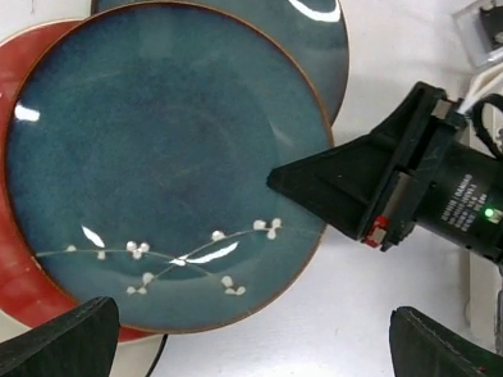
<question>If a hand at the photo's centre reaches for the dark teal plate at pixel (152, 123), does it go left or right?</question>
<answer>left</answer>
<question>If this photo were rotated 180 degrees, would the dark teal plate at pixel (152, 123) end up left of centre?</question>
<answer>no</answer>
